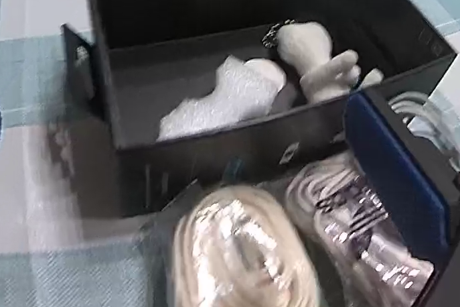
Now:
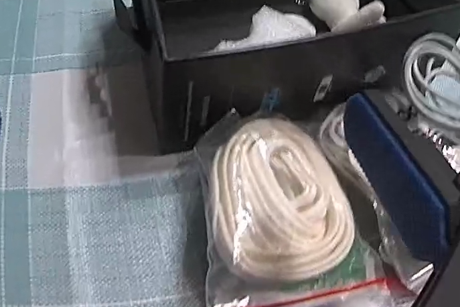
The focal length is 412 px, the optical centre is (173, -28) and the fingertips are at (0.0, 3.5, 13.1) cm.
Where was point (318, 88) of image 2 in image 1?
[284, 154]
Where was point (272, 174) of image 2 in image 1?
[235, 248]
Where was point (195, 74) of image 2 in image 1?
[152, 156]
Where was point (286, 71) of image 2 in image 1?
[250, 139]
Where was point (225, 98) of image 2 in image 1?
[187, 168]
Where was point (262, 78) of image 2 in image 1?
[224, 147]
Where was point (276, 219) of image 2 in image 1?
[238, 295]
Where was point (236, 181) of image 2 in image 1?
[197, 258]
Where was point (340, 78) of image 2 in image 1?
[307, 143]
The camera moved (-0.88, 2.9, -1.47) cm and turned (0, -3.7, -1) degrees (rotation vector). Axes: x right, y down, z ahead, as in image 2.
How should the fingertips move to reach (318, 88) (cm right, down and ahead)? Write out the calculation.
Same point in image 1: (284, 154)
Lens distortion: too large to triangulate
Depth by eye: about 18.6 cm
Right of the camera: about 7.0 cm
Down from the camera: about 5.6 cm
Offset = (right, down, depth) - fingertips = (7.0, 5.6, 18.6) - (0.0, 3.5, 13.1) = (7.0, 2.1, 5.5) cm
Is that point where the fingertips would close? no
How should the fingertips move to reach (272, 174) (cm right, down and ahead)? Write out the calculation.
Same point in image 1: (235, 248)
Lens distortion: too large to triangulate
Depth by eye: about 15.0 cm
Right of the camera: about 4.0 cm
Down from the camera: about 8.2 cm
Offset = (right, down, depth) - fingertips = (4.0, 8.2, 15.0) - (0.0, 3.5, 13.1) = (4.0, 4.7, 1.9) cm
Is that point where the fingertips would close? no
